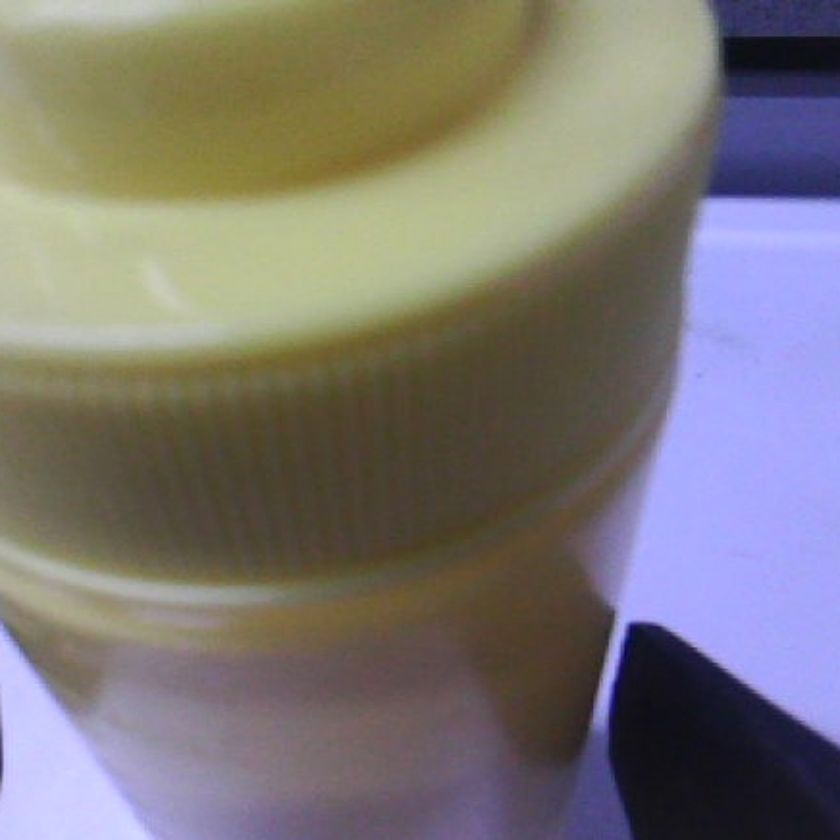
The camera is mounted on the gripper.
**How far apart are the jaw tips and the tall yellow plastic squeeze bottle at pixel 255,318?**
0.060 m.

